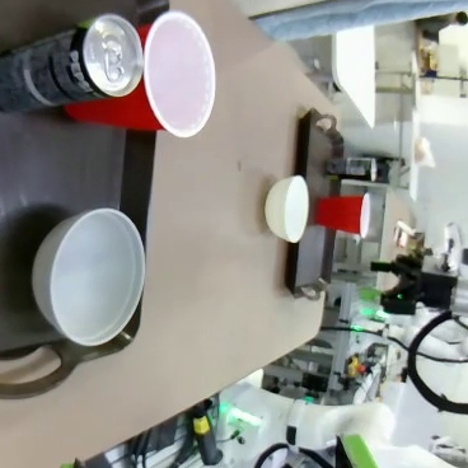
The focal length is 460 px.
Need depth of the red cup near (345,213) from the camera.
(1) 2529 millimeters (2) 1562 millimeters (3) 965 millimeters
3
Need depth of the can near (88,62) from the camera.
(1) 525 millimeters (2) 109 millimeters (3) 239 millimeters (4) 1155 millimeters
3
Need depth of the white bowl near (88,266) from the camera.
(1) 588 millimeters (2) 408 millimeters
2
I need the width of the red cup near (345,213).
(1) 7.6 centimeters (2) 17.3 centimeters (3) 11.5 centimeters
1
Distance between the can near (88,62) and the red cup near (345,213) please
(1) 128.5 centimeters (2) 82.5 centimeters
2
